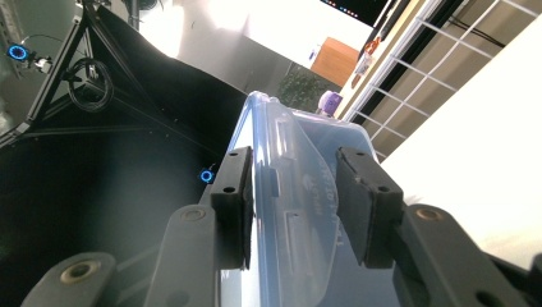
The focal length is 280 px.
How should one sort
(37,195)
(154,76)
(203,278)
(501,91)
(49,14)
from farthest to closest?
1. (49,14)
2. (154,76)
3. (37,195)
4. (501,91)
5. (203,278)

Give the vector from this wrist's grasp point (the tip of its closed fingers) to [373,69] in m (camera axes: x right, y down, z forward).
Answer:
(0.451, -0.377, 1.120)

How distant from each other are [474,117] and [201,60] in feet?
11.029

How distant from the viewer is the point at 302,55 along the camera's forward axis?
3.887m

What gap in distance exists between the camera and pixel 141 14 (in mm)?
1616

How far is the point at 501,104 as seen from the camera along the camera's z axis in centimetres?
14.8

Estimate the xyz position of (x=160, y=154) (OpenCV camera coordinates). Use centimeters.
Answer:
(-59.0, 0.6, 148.7)

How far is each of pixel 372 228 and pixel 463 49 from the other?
132.5 centimetres

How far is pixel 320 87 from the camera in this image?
148.70 inches

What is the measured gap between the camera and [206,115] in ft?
4.706

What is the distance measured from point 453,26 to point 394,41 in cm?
20.6

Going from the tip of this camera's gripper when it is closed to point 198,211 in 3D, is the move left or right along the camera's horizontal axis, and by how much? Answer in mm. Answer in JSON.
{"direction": "left", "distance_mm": 27}

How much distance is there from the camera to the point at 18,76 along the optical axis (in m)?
2.531

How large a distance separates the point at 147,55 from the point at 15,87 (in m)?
2.131

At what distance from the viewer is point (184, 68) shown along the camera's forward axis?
4.428ft

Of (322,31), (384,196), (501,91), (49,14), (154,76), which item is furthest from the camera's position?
(322,31)

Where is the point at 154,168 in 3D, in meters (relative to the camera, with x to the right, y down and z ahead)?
(-0.606, 0.079, 1.443)

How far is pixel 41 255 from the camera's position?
1085 millimetres

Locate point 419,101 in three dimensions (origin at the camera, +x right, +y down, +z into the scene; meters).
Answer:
(0.695, -0.239, 1.287)

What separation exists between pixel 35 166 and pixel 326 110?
1.504m

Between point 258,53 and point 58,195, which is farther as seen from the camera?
point 258,53

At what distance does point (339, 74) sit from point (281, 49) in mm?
939

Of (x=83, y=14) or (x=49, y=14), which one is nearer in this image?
(x=83, y=14)

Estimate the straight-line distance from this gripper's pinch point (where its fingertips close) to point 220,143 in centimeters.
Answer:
140.7

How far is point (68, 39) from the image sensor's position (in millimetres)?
1256

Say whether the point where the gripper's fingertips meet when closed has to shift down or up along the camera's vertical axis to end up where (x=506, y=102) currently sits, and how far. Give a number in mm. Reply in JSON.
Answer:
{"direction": "up", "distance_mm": 33}

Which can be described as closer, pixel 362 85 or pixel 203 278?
pixel 203 278
